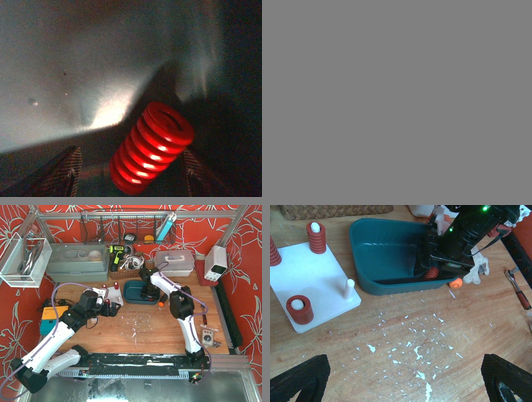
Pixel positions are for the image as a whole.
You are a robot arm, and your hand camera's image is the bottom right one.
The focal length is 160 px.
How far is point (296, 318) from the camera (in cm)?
23.0
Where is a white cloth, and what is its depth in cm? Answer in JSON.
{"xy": [477, 272], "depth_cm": 48.6}
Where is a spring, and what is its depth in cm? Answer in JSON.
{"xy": [432, 273], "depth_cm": 35.2}
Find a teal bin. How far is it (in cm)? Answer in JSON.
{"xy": [384, 250], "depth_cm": 39.5}
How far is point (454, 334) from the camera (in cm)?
38.2
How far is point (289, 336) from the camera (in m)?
0.26
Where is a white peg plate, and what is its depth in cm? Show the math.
Position in the image: (319, 283)
Edges: (277, 297), (340, 266)
Apparent size = √((340 - 277)² + (297 - 266)²) = 70 px
Real size ≈ 12.0 cm
Depth = focal length · real size / apparent size = 160 · 12.0 / 70 = 27.4 cm
